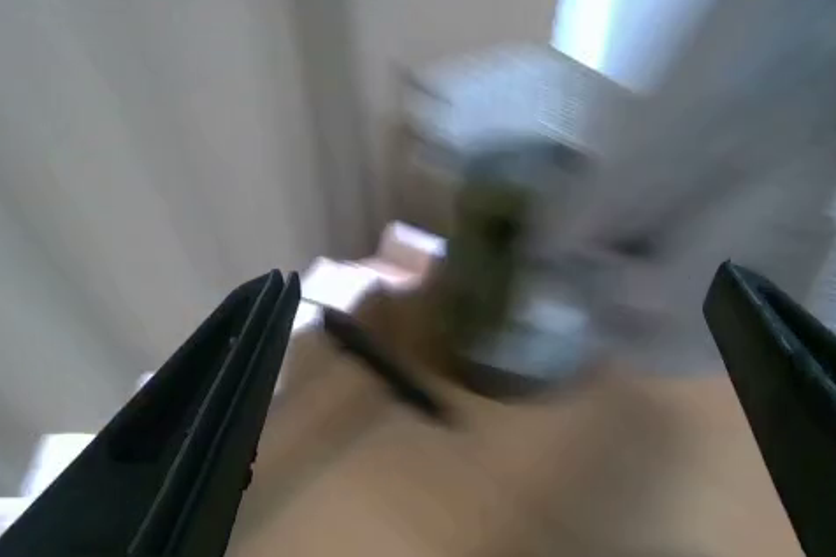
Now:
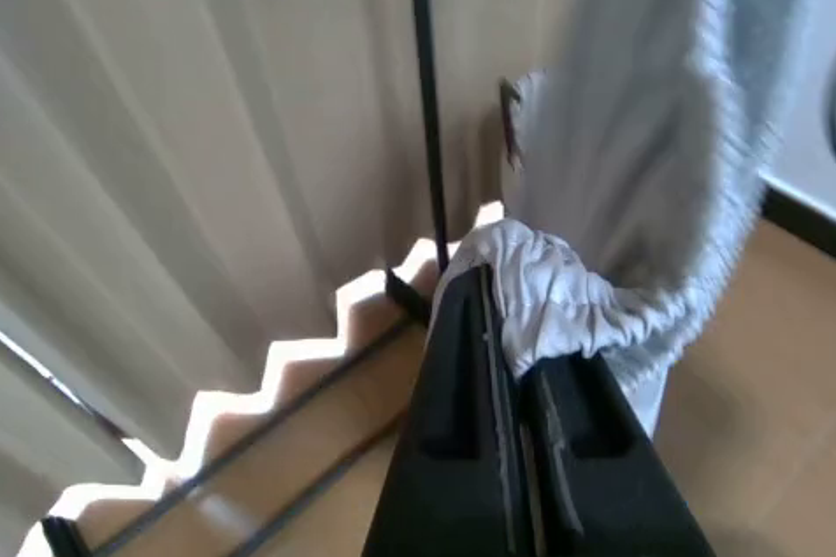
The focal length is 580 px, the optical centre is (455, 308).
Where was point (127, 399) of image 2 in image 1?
out of view
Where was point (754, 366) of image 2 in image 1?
[696, 383]
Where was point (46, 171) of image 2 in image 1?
out of view
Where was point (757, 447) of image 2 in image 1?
[707, 466]
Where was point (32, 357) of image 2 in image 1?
out of view
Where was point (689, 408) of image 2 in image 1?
[634, 430]
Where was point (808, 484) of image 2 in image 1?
[763, 501]
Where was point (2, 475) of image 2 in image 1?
out of view
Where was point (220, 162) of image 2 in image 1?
[100, 157]
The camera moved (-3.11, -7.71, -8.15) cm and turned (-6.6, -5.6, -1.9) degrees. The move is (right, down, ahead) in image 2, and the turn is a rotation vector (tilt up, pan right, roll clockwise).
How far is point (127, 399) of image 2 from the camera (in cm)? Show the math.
In image 1: out of view, so can't triangulate
Depth by eye: about 92.0 cm
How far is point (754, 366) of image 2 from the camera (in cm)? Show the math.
In image 1: (696, 383)
Lens distortion: small
Corrected for the turn = (696, 383) rotated by (6.6, 5.6, 1.9) degrees = (761, 327)
Disparity in y = 327 - 366 = -39 px
Pixels from centre = 327 - 308 = 19 px
Depth = (focal length * move down - pixels from centre * move ahead) / disparity = (580 * (-7.71) - 19 * (-8.15)) / (-39) = (-4471.8 - (-154.85)) / (-39) = -4316.95 / (-39) = 110.7 cm
